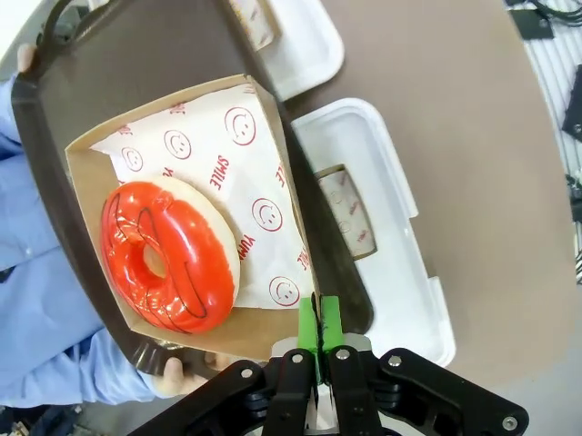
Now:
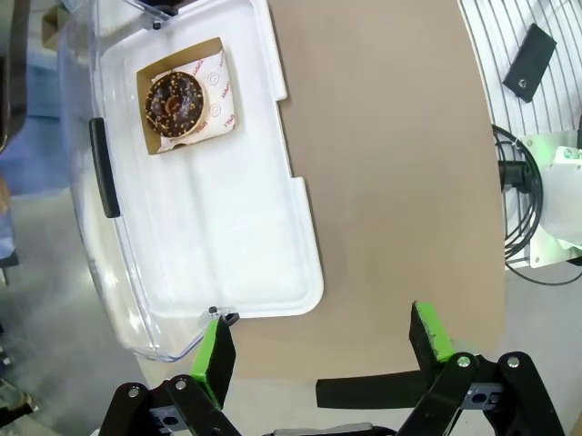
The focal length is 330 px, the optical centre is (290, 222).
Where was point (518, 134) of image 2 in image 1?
[575, 173]
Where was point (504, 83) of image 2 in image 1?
[562, 129]
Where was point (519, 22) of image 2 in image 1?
[570, 65]
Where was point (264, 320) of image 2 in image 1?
hidden
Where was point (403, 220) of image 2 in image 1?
[509, 286]
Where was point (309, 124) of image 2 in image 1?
[435, 229]
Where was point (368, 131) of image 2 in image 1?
[482, 226]
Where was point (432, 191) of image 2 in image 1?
[529, 261]
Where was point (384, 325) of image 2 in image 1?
[495, 358]
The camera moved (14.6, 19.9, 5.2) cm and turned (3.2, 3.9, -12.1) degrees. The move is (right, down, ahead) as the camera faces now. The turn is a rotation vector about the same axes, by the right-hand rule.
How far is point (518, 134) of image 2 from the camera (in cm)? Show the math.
Same point in image 1: (575, 173)
Lens distortion: too large to triangulate
Estimated depth: about 45.8 cm
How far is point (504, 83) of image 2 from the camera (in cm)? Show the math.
Same point in image 1: (562, 129)
Lens distortion: too large to triangulate
Estimated depth: about 44.3 cm
